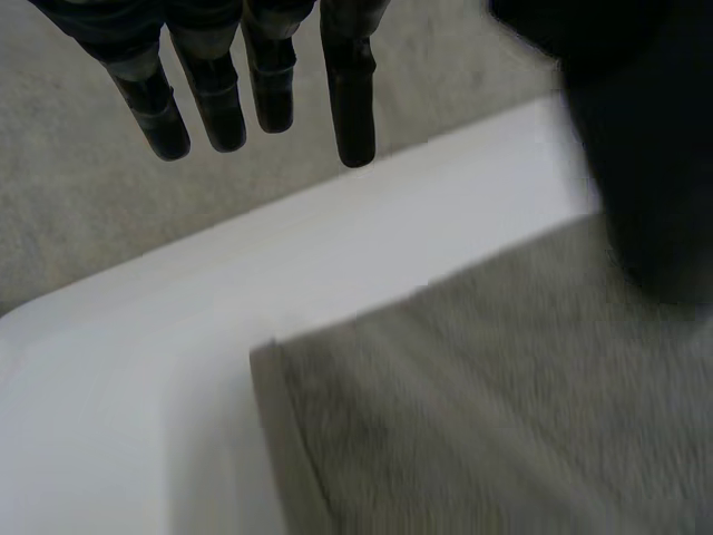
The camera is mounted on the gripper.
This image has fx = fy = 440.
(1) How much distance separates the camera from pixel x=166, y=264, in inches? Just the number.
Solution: 20.9
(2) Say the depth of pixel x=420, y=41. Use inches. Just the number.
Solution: 26.1
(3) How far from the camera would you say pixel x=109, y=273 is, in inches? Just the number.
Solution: 22.2
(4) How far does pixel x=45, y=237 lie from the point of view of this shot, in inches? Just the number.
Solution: 21.3
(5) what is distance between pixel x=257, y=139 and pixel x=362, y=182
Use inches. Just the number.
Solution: 6.2
